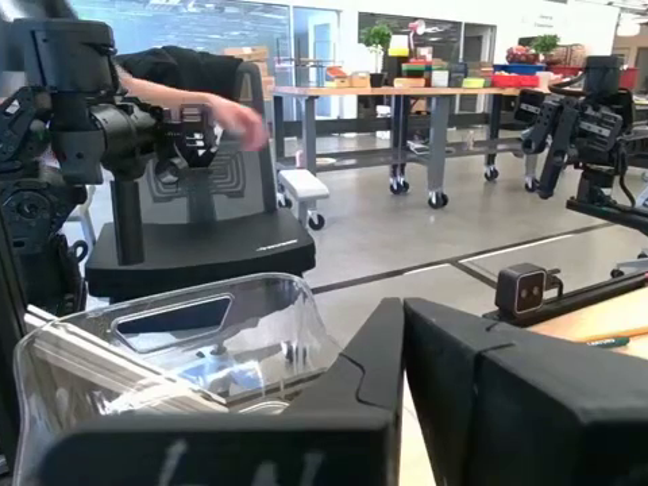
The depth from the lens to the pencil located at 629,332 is 44.7 cm.
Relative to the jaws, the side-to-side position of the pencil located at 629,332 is 25.8 cm right.
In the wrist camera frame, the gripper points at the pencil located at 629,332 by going down.
